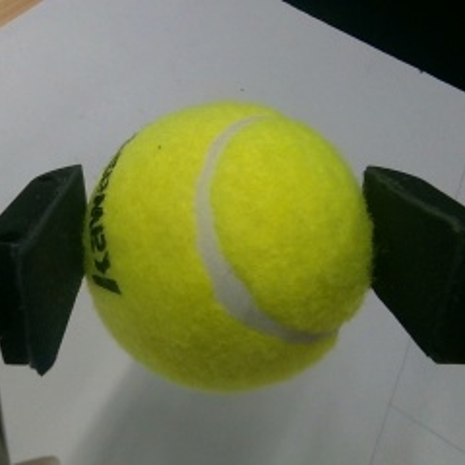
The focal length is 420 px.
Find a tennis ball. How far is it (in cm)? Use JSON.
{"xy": [227, 227], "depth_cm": 8.2}
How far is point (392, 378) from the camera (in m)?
0.19
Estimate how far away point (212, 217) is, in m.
0.08
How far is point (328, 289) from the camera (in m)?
0.09
